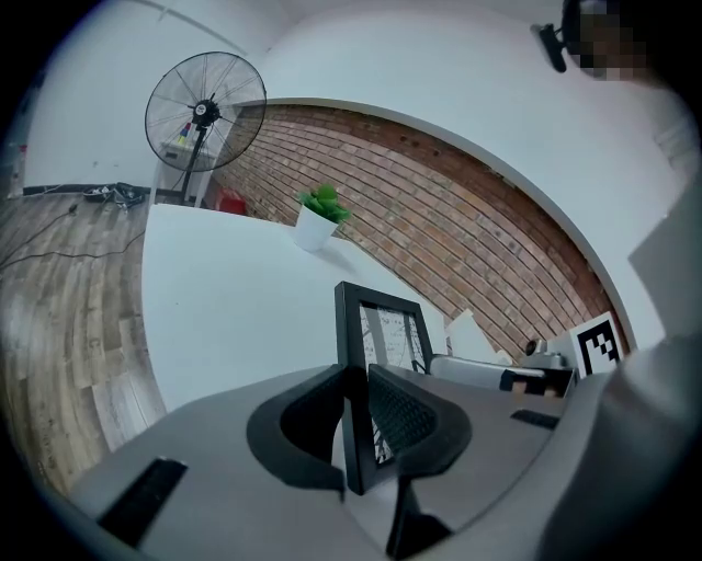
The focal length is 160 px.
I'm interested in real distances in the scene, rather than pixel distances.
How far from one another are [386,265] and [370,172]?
0.510 m

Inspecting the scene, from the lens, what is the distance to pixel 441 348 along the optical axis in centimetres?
38.2

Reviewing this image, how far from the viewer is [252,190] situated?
1.199 metres

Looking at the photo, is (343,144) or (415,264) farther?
(343,144)

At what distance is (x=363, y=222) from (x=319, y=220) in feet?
1.676

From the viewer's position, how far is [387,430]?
0.265ft

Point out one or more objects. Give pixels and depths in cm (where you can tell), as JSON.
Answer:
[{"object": "standing fan", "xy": [206, 105]}, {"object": "potted green plant", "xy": [319, 218], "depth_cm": 36.8}]

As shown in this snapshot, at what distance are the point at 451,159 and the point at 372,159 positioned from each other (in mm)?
404

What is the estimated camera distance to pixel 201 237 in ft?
0.714

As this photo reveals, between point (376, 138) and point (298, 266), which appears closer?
point (298, 266)

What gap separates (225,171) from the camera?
141.7cm

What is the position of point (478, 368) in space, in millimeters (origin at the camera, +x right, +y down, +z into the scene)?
(110, 77, 116)

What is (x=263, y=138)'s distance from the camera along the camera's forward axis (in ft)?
3.655

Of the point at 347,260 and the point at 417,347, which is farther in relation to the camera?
the point at 347,260

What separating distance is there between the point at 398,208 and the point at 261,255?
0.687 m

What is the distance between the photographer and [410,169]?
705 mm

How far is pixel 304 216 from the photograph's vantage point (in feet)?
1.228

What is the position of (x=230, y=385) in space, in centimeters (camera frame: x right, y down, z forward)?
(-10.0, 8.5, 10.5)
